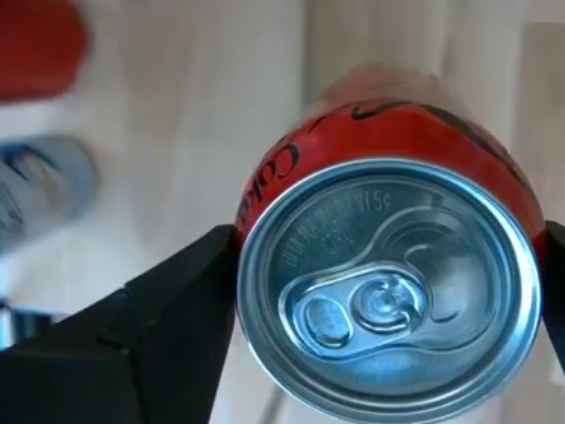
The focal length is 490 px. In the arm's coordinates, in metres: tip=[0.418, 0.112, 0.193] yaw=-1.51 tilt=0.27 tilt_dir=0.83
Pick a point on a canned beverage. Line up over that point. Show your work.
Canned beverage: at (390, 217)
Where the gripper would land: (386, 249)
Offset right in the picture ≈ 0.004 m
Offset up in the picture ≈ 0.014 m
Picture right, in the arm's axes = (cos(yaw), sin(yaw)) = (cos(-1.51), sin(-1.51)) = (0.061, -0.998)
Picture up, in the arm's axes = (-sin(yaw), cos(yaw)) = (0.998, 0.061)
Move = offset right * picture right + offset up * picture up = 0.004 * (0.061, -0.998) + 0.014 * (0.998, 0.061) = (0.014, -0.003) m
New position = tip + move = (0.418, 0.112) + (0.014, -0.003) = (0.432, 0.109) m
Length of the move = sqrt(0.014^2 + (-0.003)^2) = 0.014 m
Lined up before the move (within 0.02 m)? 0.014 < 0.02, so yes
